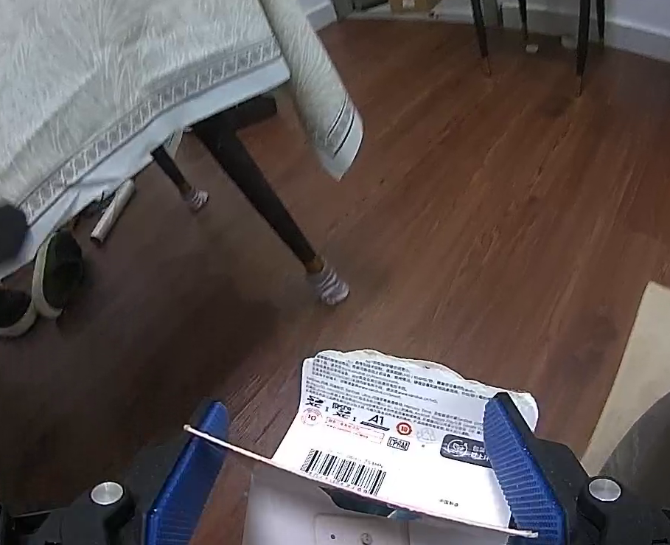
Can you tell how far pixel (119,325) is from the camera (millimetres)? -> 920mm
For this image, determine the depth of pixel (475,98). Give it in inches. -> 46.1in
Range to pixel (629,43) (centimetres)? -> 118.9cm
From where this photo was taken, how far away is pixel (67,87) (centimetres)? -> 32.0cm
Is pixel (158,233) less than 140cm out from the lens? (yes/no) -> Yes
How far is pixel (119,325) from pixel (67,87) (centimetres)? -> 70.4cm
